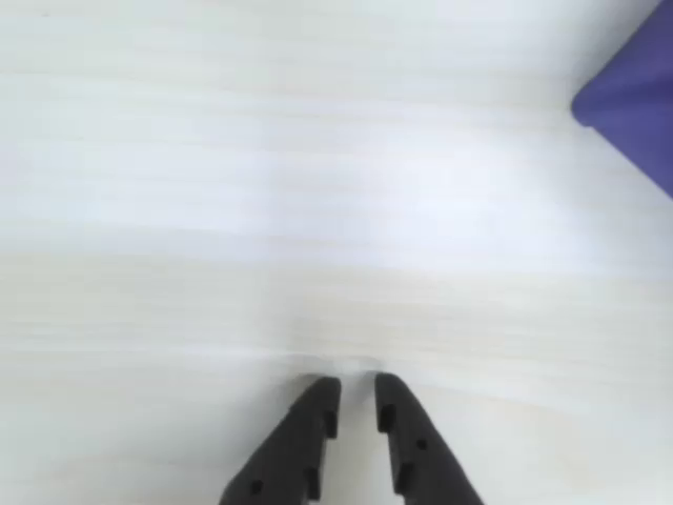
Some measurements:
The estimated depth of pixel (37,224) from the camera is 12 cm.
Pixel (489,447) sits 12 cm from the camera.
The real-world distance between pixel (37,224) and pixel (26,126) is approximately 3 cm.
The distance between the lens and pixel (26,126) is 12 cm.
The distance from the camera to pixel (79,296) is 12 cm.
Relative to the camera, pixel (456,24) sits at a depth of 11 cm.
